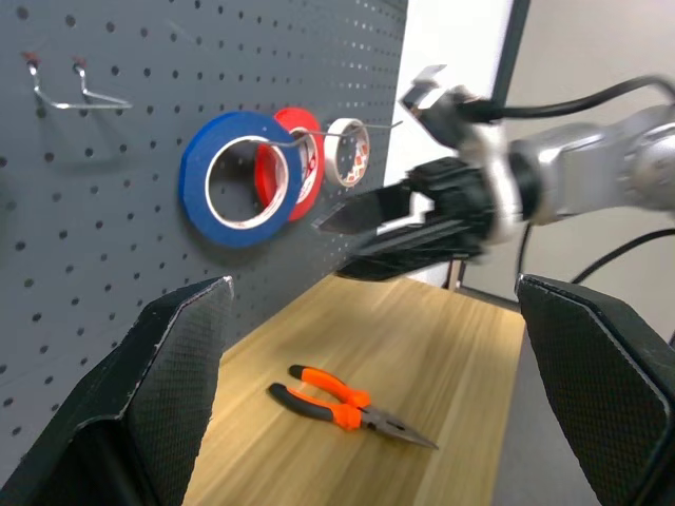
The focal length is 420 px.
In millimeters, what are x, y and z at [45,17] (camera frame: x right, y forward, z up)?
(-154, 221, 127)

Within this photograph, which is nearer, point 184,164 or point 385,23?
point 184,164

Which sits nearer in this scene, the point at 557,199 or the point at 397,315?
the point at 557,199

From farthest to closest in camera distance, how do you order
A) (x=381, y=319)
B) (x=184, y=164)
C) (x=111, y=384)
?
(x=381, y=319)
(x=184, y=164)
(x=111, y=384)

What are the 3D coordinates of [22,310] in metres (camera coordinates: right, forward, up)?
(-0.193, 0.256, -0.035)

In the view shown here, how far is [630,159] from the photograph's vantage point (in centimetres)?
26.7

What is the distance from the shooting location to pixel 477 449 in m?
0.372

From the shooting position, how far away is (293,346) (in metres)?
0.479

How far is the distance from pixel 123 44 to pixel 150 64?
0.022 metres

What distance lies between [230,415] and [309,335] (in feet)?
0.482

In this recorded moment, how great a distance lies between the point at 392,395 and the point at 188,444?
37.7 centimetres

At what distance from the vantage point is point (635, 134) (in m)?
0.264

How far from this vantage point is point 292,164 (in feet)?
1.240

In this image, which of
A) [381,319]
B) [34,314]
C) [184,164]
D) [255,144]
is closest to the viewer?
[34,314]

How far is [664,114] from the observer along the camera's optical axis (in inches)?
10.26

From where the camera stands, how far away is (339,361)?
18.31 inches

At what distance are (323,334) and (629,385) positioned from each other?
1.488ft

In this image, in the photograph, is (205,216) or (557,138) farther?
(205,216)

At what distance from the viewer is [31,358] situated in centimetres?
26.9

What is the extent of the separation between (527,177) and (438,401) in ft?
0.822

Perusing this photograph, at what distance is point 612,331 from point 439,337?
0.481m

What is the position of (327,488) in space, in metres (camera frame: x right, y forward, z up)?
(-0.005, 0.320, -0.183)

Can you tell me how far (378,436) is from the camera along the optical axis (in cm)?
37.3
